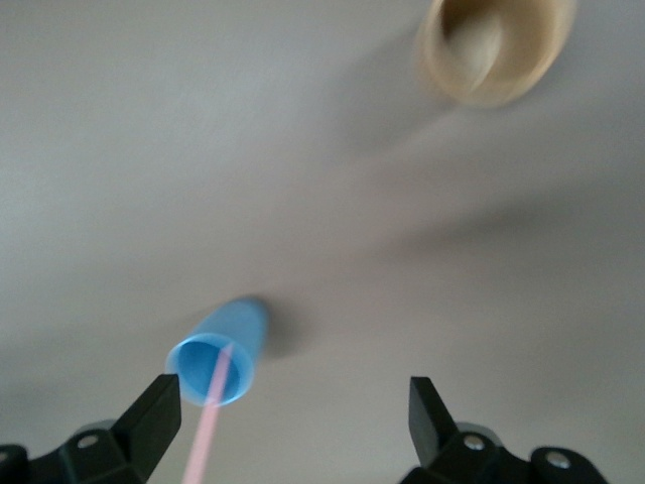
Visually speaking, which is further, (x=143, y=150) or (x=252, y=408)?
(x=252, y=408)

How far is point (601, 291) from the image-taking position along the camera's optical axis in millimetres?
407

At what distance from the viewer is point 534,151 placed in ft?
1.215

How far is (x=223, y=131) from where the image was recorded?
400mm

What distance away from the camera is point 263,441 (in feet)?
1.739

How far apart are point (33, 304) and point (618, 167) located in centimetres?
68.6

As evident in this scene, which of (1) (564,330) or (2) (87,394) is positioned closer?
(1) (564,330)

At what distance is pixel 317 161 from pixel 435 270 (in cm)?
17.1

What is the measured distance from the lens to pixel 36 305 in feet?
1.643

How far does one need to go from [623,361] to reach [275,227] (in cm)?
41.3

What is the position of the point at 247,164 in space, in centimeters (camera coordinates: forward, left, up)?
(40.8, 8.1, 8.2)

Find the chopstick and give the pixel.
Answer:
[207, 430]

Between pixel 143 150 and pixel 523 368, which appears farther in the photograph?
pixel 523 368

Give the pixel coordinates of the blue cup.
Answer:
(224, 348)

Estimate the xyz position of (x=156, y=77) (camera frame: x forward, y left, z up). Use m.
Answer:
(0.390, 0.170, 0.168)

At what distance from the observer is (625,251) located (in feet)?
1.280

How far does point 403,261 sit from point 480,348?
0.455 feet

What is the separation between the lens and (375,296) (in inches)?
17.32

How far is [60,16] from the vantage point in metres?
0.383
